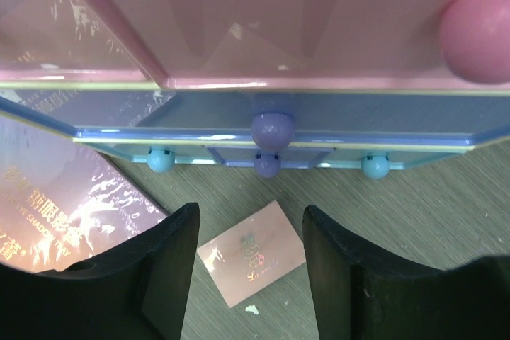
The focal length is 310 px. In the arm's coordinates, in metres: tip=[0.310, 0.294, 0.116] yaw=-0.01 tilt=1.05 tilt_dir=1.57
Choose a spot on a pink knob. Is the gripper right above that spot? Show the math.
Pink knob: pixel (499, 33)
Spot straight below the gripper: (251, 217)
Error right in the image: about 0.044 m
Error up in the image: about 0.022 m
Image right, in the arm's axes = (cos(yaw), sin(yaw)) = (cos(-0.01), sin(-0.01)) = (1.000, -0.010)
Image up, in the arm's axes = (-sin(yaw), cos(yaw)) = (0.010, 1.000)
Move = error right * image right + error up * image up = 0.044 * (1.000, -0.010) + 0.022 * (0.010, 1.000) = (0.044, 0.022) m
New position = tip + move = (0.310, 0.294) + (0.044, 0.022) = (0.354, 0.316) m
Distance to move = sqrt(0.044^2 + 0.022^2) = 0.049 m
Lined up (within 0.02 m)? 0.049 >= 0.02, so no
